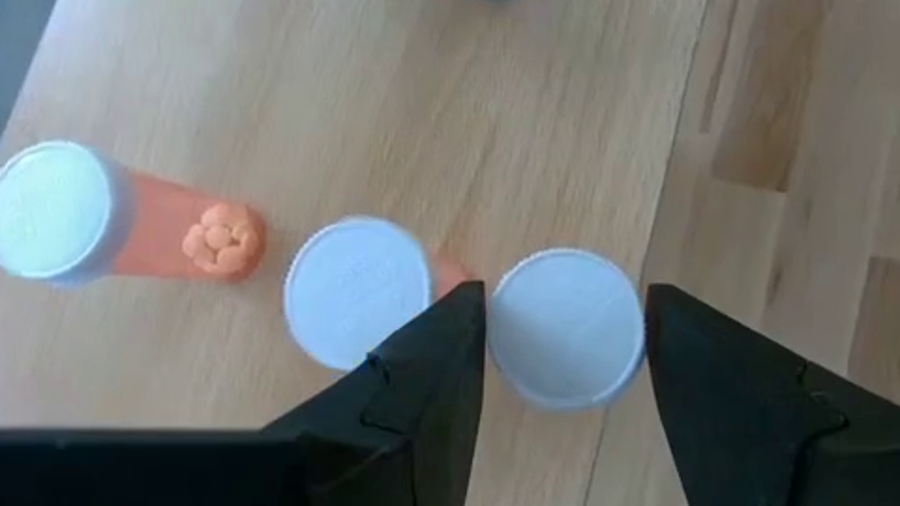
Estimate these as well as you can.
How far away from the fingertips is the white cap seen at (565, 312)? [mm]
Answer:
15
